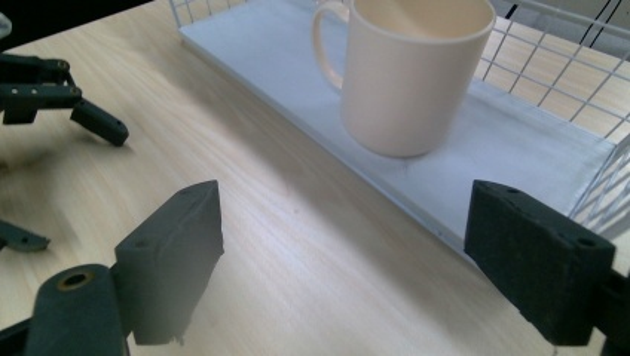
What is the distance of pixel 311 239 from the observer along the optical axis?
0.210 metres

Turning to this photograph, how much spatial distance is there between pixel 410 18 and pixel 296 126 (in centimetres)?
11.8

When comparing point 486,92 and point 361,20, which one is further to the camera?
point 486,92

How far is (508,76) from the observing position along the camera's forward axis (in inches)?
11.93

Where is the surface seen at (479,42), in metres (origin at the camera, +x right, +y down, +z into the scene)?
(0.086, -0.071, 0.167)

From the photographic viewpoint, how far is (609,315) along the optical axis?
63 mm

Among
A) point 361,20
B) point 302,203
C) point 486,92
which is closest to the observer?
point 361,20

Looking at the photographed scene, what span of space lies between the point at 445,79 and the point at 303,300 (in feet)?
0.488

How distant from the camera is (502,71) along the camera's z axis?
1.009ft

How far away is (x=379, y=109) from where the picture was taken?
0.202 metres

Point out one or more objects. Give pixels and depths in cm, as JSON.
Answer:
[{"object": "mug", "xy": [409, 73], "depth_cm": 17.5}]

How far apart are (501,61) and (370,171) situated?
0.211m

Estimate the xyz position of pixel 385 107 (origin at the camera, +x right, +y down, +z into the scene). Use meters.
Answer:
(0.044, -0.044, 0.199)

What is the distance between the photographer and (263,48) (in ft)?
1.073

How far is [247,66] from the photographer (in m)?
0.308

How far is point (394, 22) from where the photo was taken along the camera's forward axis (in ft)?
0.721

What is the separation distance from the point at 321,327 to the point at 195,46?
300 millimetres

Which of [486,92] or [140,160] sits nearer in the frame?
[140,160]
